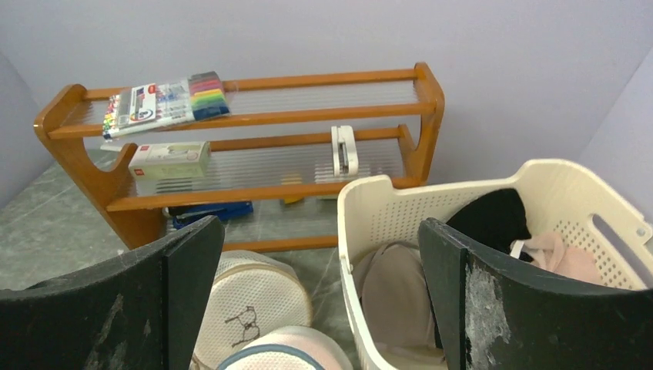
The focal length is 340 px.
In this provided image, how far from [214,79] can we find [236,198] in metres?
0.17

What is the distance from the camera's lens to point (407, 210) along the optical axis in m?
0.52

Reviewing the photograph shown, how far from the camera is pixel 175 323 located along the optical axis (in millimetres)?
104

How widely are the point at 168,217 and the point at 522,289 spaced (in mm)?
695

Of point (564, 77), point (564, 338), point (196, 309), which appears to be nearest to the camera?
point (564, 338)

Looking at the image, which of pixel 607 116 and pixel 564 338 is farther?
pixel 607 116

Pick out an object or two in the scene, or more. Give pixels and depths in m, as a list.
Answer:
- bag (394, 297): 0.492 m

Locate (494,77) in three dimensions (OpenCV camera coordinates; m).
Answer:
(0.274, -0.179, 0.561)

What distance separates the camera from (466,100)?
599mm

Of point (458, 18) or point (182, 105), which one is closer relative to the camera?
point (182, 105)

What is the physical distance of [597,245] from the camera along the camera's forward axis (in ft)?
1.53

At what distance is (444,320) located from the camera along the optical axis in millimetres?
114

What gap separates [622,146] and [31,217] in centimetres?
110.6

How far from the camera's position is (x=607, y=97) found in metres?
0.55

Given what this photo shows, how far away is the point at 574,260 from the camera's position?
49.0cm

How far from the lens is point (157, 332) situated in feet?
0.31

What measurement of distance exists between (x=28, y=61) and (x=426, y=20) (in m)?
0.82

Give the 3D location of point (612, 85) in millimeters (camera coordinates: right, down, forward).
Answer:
(451, -157, 532)
